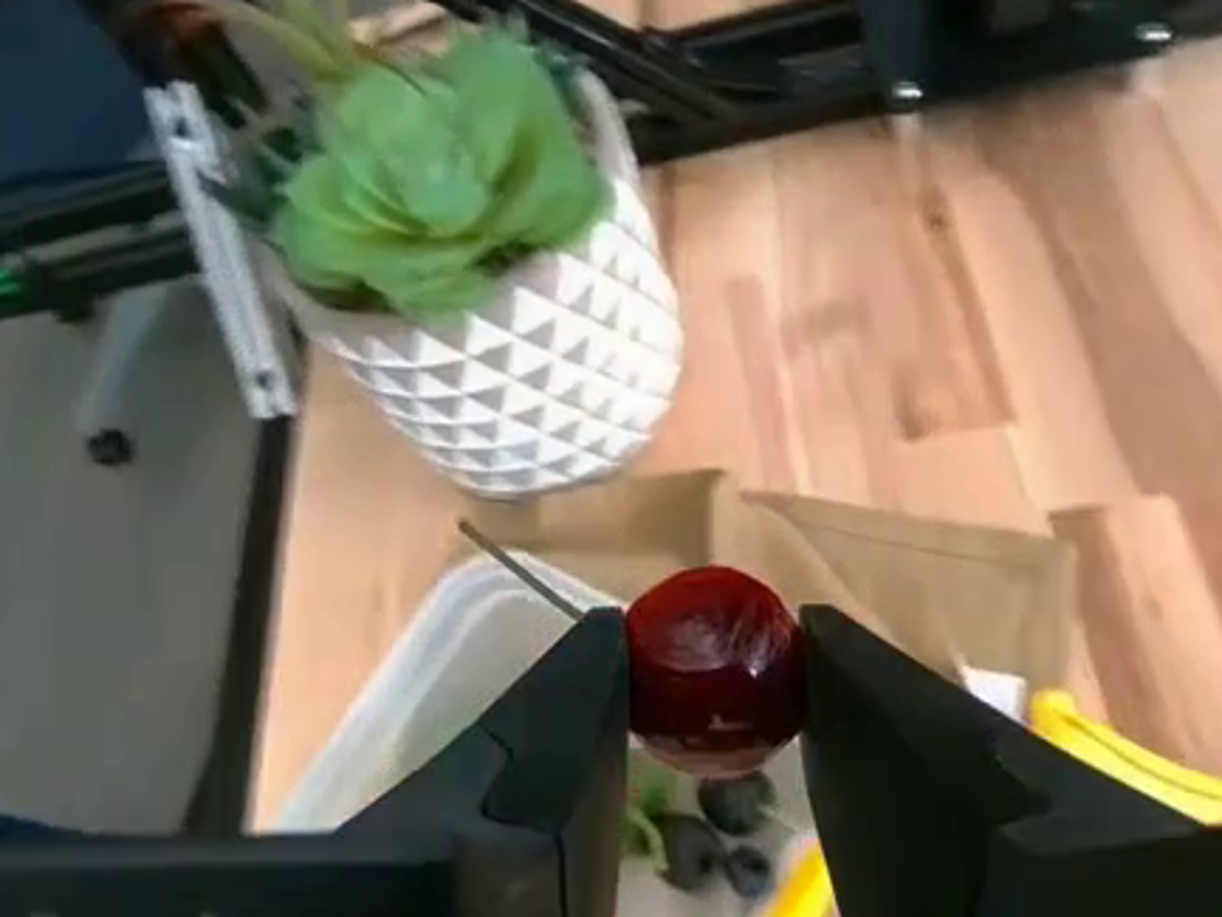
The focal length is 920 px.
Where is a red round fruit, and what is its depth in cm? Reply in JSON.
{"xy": [709, 627], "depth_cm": 10.1}
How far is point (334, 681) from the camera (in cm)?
36.8
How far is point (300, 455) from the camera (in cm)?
42.4
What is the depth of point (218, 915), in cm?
3.6
